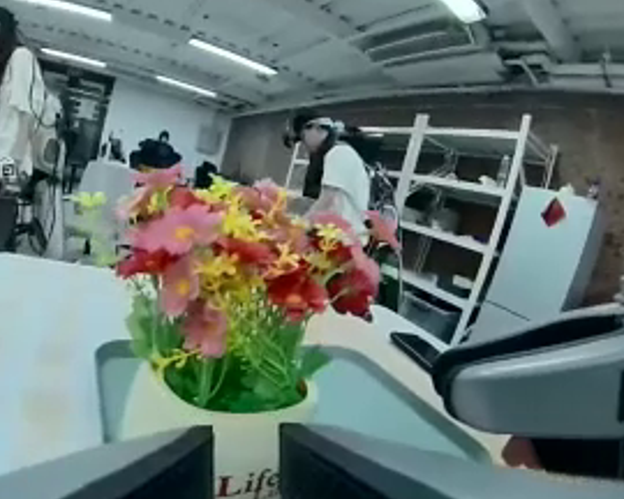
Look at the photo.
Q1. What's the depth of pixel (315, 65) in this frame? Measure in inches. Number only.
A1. 179.7

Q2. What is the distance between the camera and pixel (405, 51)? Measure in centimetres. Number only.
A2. 317.0

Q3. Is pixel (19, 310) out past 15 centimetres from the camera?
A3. yes

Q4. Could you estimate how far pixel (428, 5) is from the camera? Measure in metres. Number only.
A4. 2.665

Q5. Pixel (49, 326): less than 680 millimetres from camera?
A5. yes

